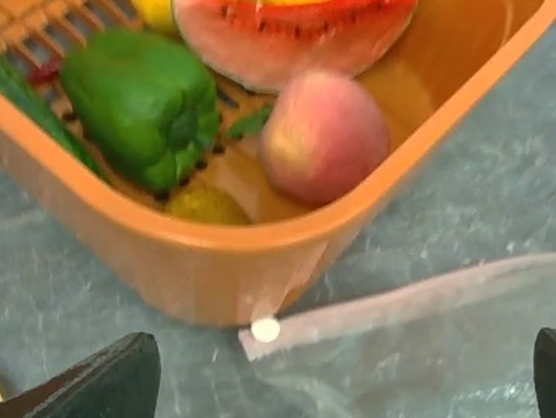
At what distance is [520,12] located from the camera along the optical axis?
33.5cm

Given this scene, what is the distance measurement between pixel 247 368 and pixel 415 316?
0.349 ft

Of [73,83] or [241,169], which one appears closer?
[73,83]

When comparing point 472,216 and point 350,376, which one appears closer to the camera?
point 350,376

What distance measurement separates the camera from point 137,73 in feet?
1.174

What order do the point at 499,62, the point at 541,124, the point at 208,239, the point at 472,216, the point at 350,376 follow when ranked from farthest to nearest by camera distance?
the point at 541,124 → the point at 472,216 → the point at 350,376 → the point at 499,62 → the point at 208,239

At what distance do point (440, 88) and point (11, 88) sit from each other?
0.261m

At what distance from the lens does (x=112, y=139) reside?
361mm

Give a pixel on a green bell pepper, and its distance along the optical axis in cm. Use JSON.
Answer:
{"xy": [142, 101], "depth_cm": 34.9}

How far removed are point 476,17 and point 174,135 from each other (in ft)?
0.618

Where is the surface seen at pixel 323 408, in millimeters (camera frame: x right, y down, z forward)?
(26, 112, 359)

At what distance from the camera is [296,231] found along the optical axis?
9.00 inches

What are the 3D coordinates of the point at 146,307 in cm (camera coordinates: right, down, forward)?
(-7.5, 5.7, 38.5)

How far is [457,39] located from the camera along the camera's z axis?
0.406 metres

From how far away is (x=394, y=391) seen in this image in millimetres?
368

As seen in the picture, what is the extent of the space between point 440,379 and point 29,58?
320 mm

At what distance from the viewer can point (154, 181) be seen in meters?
0.373

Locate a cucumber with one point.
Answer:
(5,80)

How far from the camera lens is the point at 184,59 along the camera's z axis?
36.7 centimetres
